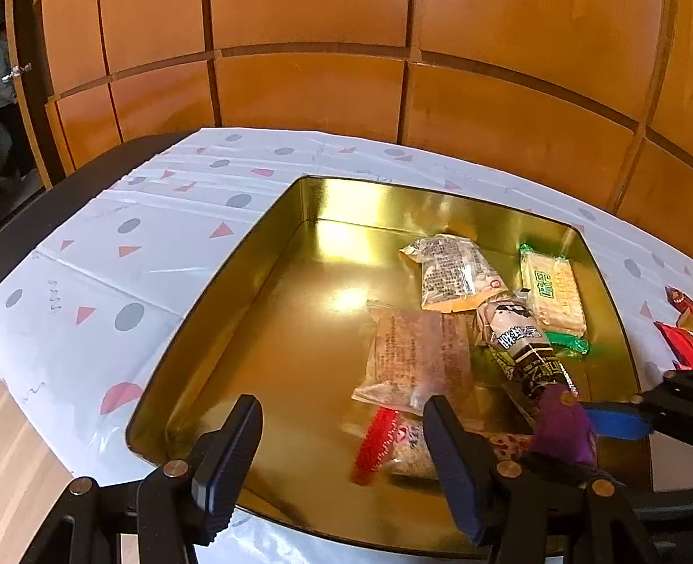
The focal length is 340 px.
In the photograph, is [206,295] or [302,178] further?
[302,178]

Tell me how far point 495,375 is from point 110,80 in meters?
1.02

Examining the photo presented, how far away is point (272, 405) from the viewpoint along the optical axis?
199 mm

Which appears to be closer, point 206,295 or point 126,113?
point 206,295

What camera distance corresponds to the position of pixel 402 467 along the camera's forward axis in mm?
158

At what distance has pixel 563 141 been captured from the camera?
0.42m

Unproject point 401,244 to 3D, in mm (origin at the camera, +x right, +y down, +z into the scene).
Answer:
(52, -36, 320)

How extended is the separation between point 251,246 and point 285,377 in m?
0.10

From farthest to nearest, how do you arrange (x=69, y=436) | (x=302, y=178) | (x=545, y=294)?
(x=302, y=178) > (x=545, y=294) > (x=69, y=436)

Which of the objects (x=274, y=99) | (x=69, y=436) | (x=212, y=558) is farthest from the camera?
(x=274, y=99)

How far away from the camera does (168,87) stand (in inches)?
23.63

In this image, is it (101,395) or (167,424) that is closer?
(167,424)

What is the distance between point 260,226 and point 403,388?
0.16 meters

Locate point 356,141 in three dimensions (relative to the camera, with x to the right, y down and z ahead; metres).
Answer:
(0.017, -0.227, 0.520)

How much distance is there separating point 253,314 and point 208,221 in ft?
0.53

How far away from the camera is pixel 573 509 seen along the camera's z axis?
5.7 centimetres

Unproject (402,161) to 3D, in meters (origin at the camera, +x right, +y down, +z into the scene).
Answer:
(0.080, -0.174, 0.465)

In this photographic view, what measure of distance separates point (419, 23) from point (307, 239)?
1.266 feet

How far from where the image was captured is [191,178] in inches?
17.28

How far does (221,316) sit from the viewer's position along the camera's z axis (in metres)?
0.22

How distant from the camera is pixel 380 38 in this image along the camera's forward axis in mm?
433

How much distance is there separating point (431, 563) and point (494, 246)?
0.28m

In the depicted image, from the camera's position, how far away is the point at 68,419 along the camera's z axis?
0.18 metres
